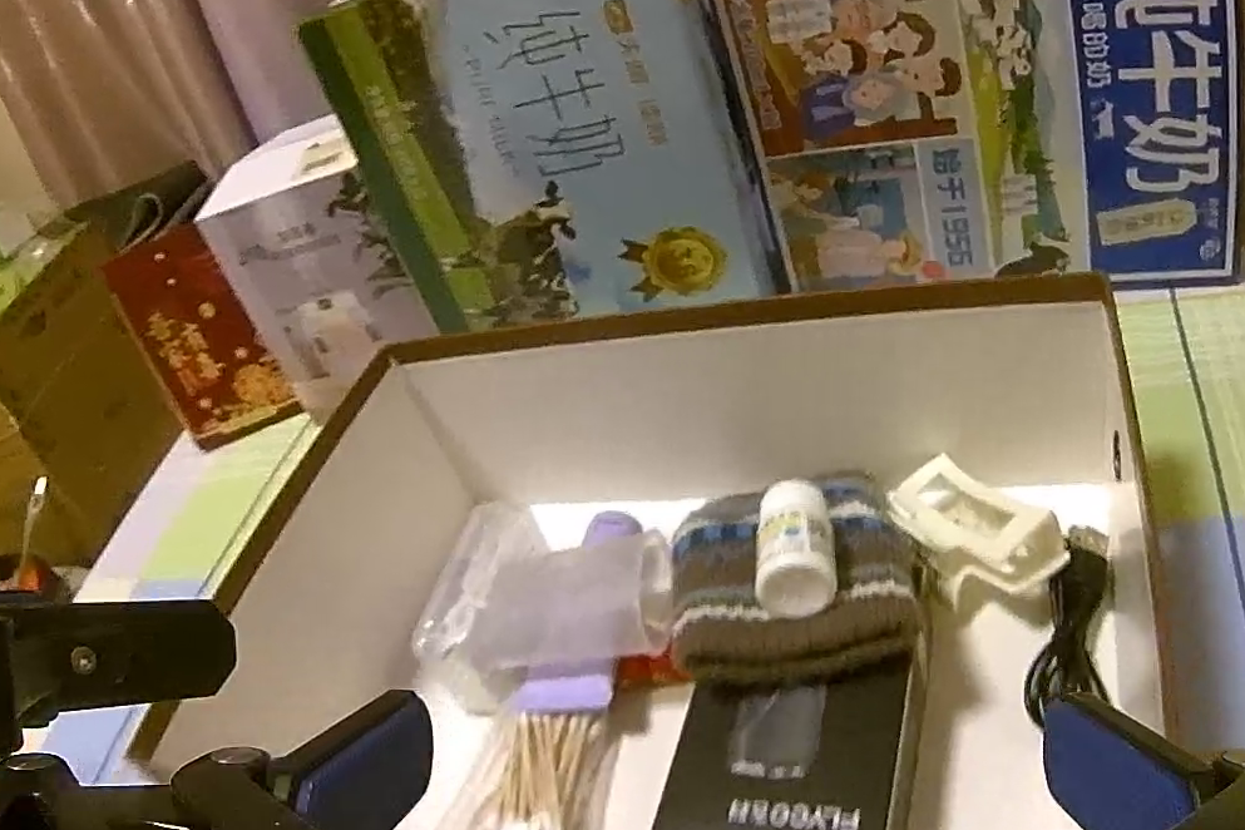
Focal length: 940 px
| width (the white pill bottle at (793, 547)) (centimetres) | 3 |
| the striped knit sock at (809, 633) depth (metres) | 0.32 |
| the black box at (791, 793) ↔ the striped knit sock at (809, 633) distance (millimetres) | 55 |
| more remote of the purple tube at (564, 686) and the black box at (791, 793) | purple tube |
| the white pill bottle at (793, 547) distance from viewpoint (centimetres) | 32 |
